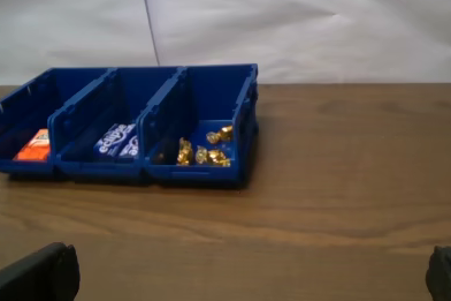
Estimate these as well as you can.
side offset from the gripper to the gold-wrapped candy at <185, 147> - left by 87 mm
distance from camera to the binned orange box at <35, 151> - 425 mm
gripper lateral delta to the binned orange box at <35, 151> - left by 257 mm
forward reach from fingertips to the gold-wrapped candy at <185, 147> - 298 mm
